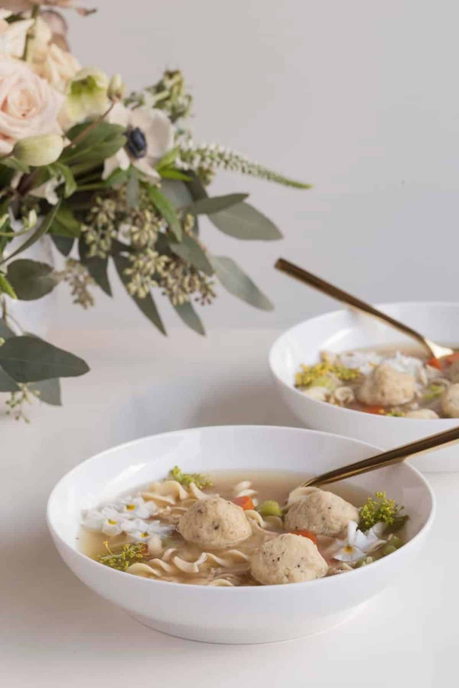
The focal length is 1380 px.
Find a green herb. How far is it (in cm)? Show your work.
Pixel: (323, 373)
Edge pixels: (295, 377), (358, 371)
Size in pixels = √((358 − 295)² + (377 − 371)²) = 63 px
True size ≈ 4.5 cm
Distance = focal length × true size ÷ size in pixels = 1380 × 4.5 ÷ 63 = 98.6 cm
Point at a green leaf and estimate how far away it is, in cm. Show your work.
Pixel: (140, 303)
Edge pixels: (114, 257), (165, 333)
Size in pixels = √((165 − 114)² + (333 − 257)²) = 92 px
True size ≈ 6.9 cm
Distance = focal length × true size ÷ size in pixels = 1380 × 6.9 ÷ 92 = 103.5 cm
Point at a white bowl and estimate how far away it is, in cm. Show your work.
Pixel: (235, 601)
Edge pixels: (50, 527), (424, 538)
Size in pixels = √((424 − 50)² + (538 − 527)²) = 374 px
True size ≈ 19.5 cm
Distance = focal length × true size ÷ size in pixels = 1380 × 19.5 ÷ 374 = 72.0 cm
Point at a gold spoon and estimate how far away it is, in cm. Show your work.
Pixel: (360, 306)
Edge pixels: (277, 261), (449, 354)
Size in pixels = √((449 − 277)² + (354 − 261)²) = 196 px
True size ≈ 14.8 cm
Distance = focal length × true size ÷ size in pixels = 1380 × 14.8 ÷ 196 = 104.2 cm
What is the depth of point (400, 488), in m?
0.77
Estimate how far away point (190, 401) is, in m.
0.98
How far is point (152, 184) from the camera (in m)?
0.99
